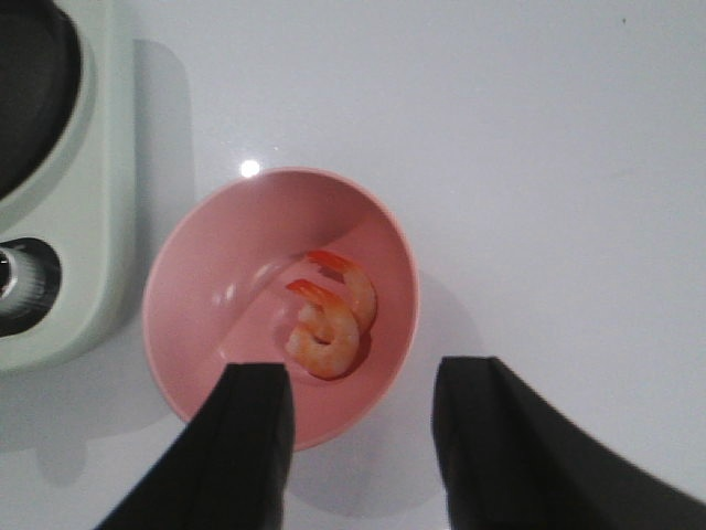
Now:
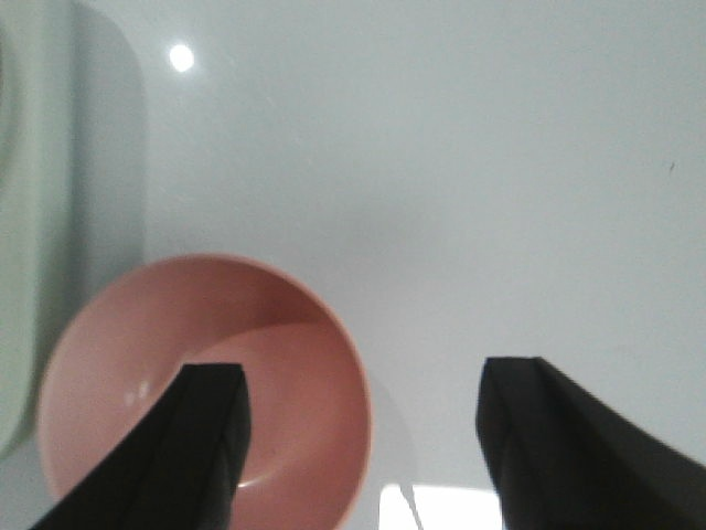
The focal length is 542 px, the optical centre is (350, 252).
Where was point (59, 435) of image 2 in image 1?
[151, 305]
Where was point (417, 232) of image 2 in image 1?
[418, 134]
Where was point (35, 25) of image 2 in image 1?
[108, 40]
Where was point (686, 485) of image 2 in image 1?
on the gripper
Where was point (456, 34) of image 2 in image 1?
out of view
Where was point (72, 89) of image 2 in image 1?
[141, 99]
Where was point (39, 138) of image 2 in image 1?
[118, 114]
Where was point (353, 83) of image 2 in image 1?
[346, 40]
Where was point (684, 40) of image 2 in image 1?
out of view
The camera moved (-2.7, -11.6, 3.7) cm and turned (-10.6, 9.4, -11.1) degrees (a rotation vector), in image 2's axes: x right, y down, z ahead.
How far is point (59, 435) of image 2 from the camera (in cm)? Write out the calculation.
Match in image 1: (151, 305)
Lens distortion: small
Corrected for the turn = (151, 305) rotated by (10.6, -9.4, 11.1) degrees = (44, 153)
Parallax in y = 153 - 435 = -282 px
Pixels from centre = 153 - 252 = -99 px
Depth = (focal length · move down - pixels from centre · move ahead) / parallax = (542 · (-11.6) - (-99) · 3.7) / (-282) = (-6287.2 - (-366.3)) / (-282) = -5920.9 / (-282) = 21.0 cm
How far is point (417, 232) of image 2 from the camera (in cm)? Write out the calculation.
Match in image 1: (418, 134)
Lens distortion: small
Corrected for the turn = (418, 134) rotated by (10.6, -9.4, 11.1) degrees = (363, 33)
Parallax in y = 33 - 232 = -199 px
Pixels from centre = 33 - 252 = -219 px
Depth = (focal length · move down - pixels from centre · move ahead) / parallax = (542 · (-11.6) - (-219) · 3.7) / (-199) = (-6287.2 - (-810.3)) / (-199) = -5476.9 / (-199) = 27.5 cm
